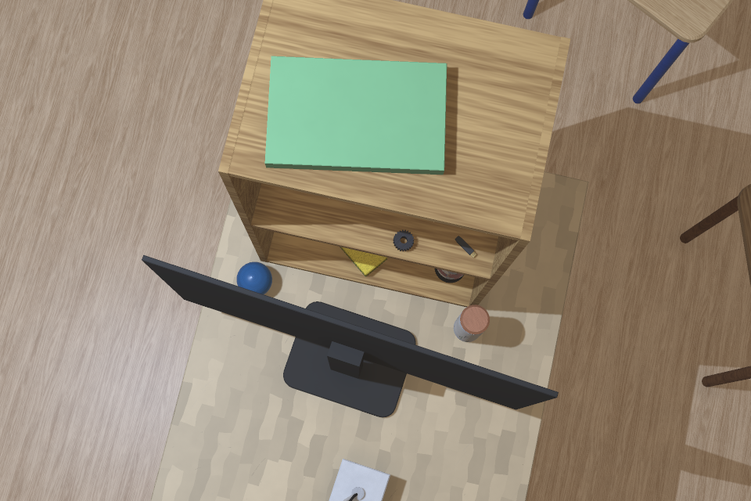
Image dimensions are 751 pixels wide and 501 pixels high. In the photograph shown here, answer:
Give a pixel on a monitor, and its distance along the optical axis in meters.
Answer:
[349,349], 1.699 meters

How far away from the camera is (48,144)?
9.193ft

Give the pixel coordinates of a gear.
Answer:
(401,245)

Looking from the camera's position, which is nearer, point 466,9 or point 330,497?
point 330,497

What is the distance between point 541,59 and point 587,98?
1490 mm

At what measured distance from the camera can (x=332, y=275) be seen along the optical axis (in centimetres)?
199.2

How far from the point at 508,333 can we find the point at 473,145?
67.8cm

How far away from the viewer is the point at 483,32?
4.672 feet

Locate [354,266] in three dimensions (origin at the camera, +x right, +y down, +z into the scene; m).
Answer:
(-0.039, 0.030, 1.996)

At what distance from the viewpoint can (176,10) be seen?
113.48 inches

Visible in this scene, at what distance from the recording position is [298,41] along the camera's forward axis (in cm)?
141.6

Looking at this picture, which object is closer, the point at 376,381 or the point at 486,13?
the point at 376,381

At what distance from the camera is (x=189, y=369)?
196.6 cm

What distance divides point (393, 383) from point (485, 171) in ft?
2.23

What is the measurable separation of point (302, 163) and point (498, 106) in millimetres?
275

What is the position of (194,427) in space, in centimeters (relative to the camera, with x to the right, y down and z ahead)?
(-33.5, 32.7, 194.5)

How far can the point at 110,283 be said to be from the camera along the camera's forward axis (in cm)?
273.3

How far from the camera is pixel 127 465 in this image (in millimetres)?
2645

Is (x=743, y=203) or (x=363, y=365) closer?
(x=363, y=365)
